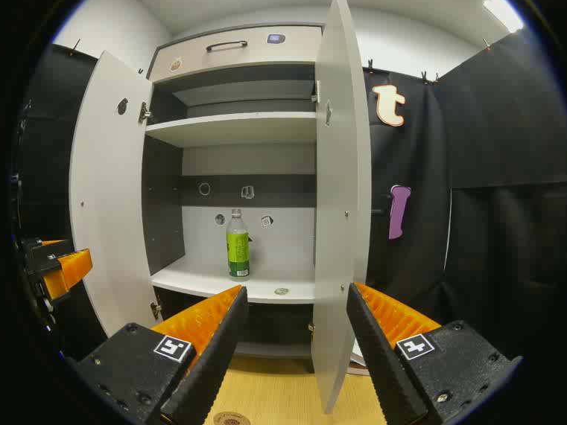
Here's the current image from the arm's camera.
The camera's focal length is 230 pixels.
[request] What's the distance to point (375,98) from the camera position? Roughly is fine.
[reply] 91 cm.
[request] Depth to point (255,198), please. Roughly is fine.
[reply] 69 cm.
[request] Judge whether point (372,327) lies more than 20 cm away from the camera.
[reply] No.
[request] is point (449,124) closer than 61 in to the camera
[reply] Yes.
